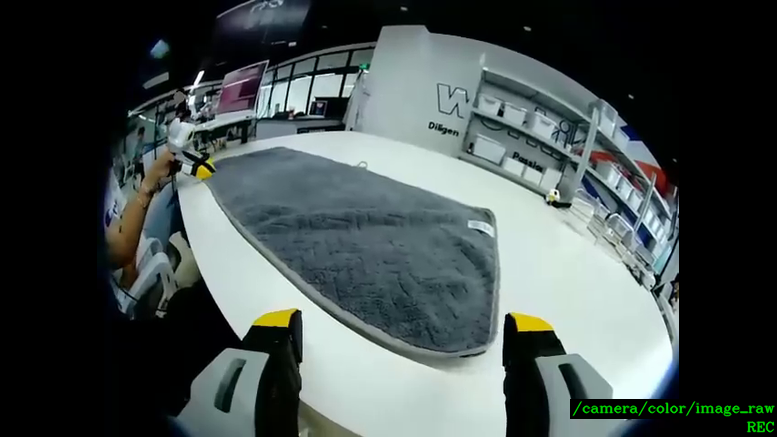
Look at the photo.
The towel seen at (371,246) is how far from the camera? 0.220 m
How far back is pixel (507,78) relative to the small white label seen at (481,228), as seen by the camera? 1.111 m
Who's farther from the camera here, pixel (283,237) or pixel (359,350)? pixel (283,237)
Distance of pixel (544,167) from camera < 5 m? yes
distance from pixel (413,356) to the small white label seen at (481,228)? 0.250 m
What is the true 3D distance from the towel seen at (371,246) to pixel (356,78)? 3.060 m
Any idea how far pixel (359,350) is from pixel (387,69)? 3.246 m
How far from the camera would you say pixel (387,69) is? 2.199 m
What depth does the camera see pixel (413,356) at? 0.124 m
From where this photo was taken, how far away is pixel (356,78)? 2.202 m
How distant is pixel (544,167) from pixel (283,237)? 3.021 m
